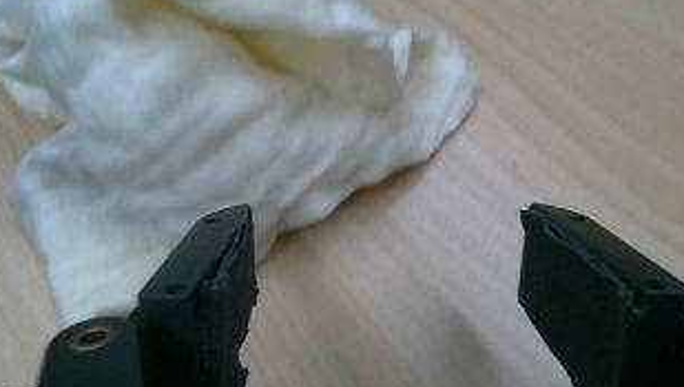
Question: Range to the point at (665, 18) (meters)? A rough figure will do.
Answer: ~0.17 m.

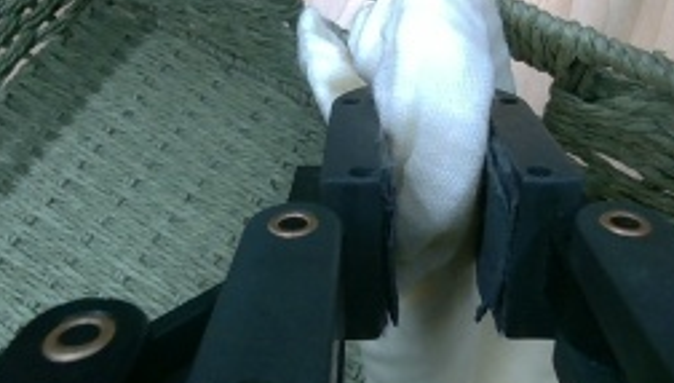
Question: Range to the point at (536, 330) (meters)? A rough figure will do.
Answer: ~0.09 m.

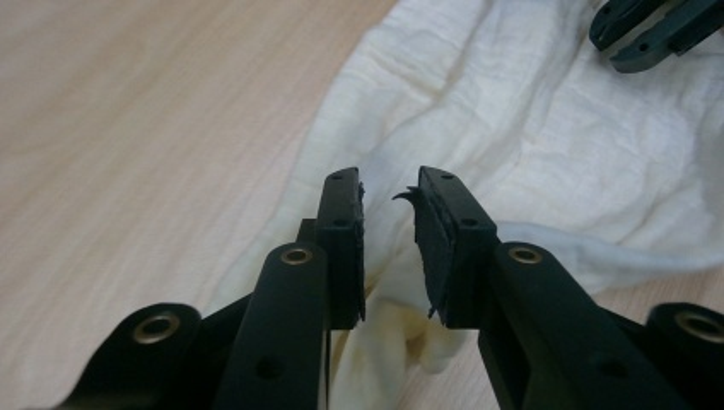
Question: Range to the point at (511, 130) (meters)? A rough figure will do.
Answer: ~0.17 m.

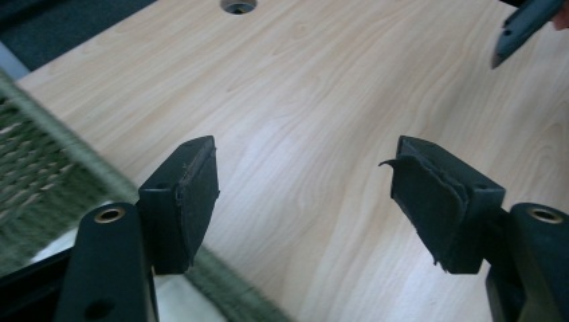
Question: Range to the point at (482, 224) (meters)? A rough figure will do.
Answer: ~0.07 m.

